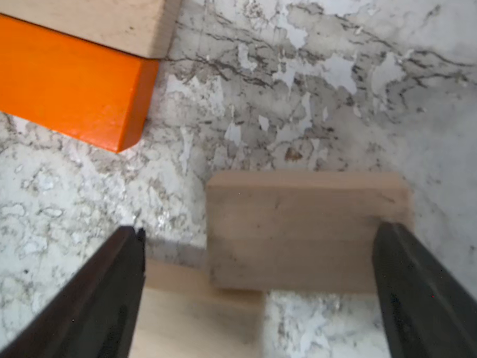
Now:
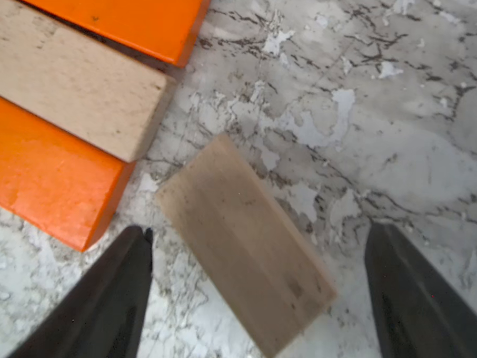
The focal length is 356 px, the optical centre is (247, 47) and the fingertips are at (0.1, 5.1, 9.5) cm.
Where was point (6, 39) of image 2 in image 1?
out of view
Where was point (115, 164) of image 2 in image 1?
[134, 62]
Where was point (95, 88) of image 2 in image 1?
out of view
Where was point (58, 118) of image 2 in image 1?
[70, 26]
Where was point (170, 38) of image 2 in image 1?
out of view
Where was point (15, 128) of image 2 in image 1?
[32, 45]
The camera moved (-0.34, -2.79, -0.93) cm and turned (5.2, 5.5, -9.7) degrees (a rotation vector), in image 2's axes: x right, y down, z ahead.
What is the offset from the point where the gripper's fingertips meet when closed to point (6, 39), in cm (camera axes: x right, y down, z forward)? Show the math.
Same point in image 1: out of view, so can't triangulate
Estimated depth: about 12.0 cm
Right of the camera = (x - centre x) * depth / focal length = (6 - 247) * 12.0 / 356 = -8.1 cm
Down from the camera = (y - centre y) * depth / focal length = (39 - 47) * 12.0 / 356 = -0.3 cm
From the fingertips = (right, down, depth) - fingertips = (-8.1, -0.3, 12.0) - (0.1, 5.1, 9.5) = (-8.2, -5.4, 2.5) cm
Is that point where the fingertips would close? no
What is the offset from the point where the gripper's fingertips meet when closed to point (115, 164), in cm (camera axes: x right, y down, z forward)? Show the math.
Same point in image 1: (134, 62)
Lens distortion: small, but non-square pixels can throw off triangulation
Estimated depth: about 11.3 cm
Right of the camera: about -4.2 cm
Down from the camera: about 3.5 cm
From the fingertips = (right, down, depth) - fingertips = (-4.2, 3.5, 11.3) - (0.1, 5.1, 9.5) = (-4.3, -1.6, 1.8) cm
Is that point where the fingertips would close? no
